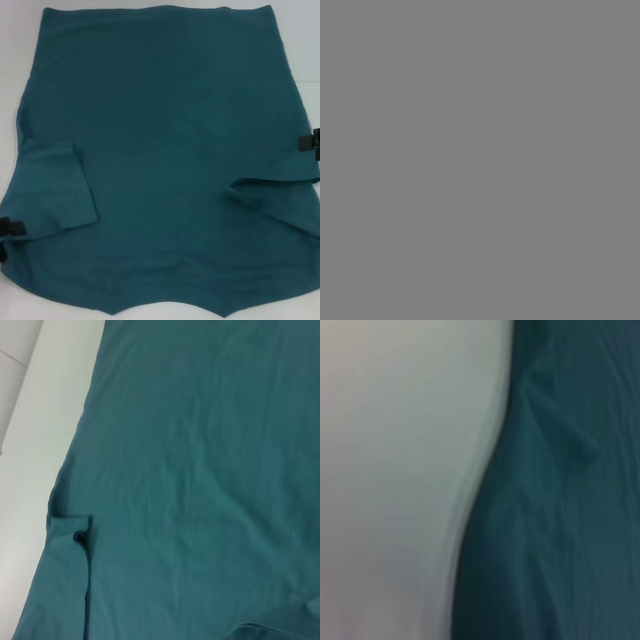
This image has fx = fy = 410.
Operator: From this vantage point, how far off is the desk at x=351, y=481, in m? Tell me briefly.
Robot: 0.146 m or so.
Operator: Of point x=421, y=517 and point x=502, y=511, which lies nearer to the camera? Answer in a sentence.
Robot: Point x=421, y=517 is the nearer one.
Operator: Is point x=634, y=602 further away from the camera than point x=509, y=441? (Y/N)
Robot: Y
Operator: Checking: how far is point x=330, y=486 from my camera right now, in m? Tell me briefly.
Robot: Maybe 0.139 m.
